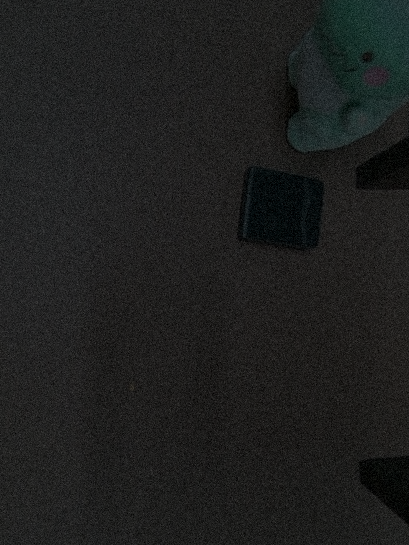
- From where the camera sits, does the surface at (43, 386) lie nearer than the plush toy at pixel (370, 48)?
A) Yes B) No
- B
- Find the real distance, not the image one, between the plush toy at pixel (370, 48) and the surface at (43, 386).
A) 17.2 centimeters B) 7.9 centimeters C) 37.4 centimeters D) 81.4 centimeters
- C
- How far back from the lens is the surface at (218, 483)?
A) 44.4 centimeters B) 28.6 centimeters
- A
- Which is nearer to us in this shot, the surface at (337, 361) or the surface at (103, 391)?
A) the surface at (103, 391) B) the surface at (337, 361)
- A
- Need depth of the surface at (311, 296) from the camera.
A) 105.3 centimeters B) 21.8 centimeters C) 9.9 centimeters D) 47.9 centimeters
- D
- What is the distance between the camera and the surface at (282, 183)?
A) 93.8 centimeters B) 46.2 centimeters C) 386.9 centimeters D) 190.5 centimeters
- B
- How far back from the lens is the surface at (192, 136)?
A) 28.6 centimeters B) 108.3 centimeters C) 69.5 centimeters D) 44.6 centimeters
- D
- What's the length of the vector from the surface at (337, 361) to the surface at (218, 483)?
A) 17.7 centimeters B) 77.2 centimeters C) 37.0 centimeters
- A
